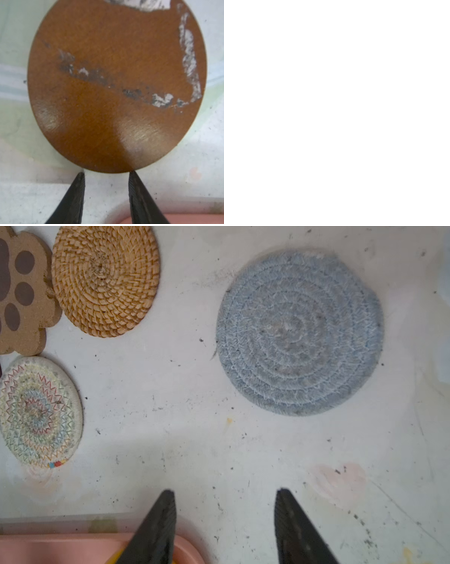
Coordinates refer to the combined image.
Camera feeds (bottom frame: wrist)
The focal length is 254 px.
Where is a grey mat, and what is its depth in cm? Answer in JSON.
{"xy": [298, 333], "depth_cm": 17.1}
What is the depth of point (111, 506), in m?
0.237
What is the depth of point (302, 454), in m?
0.183
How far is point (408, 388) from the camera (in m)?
0.160
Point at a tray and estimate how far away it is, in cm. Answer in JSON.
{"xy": [27, 550], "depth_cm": 27.1}
